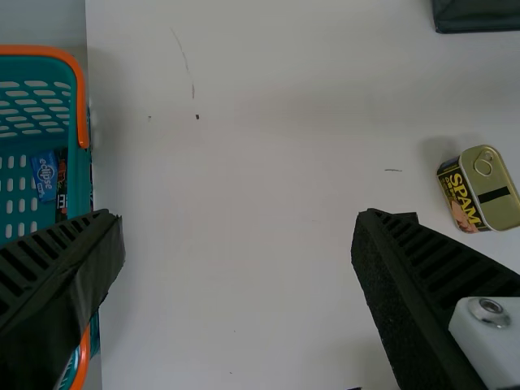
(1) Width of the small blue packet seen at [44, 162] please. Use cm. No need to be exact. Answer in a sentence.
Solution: I'd estimate 4 cm.
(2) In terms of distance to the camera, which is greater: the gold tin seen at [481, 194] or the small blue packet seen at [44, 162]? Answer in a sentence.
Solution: The small blue packet is the more distant one.
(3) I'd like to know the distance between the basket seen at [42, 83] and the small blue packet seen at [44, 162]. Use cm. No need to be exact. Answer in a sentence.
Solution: They're about 14 cm apart.
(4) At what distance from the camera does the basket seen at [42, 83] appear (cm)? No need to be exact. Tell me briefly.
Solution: 39 cm from the camera.
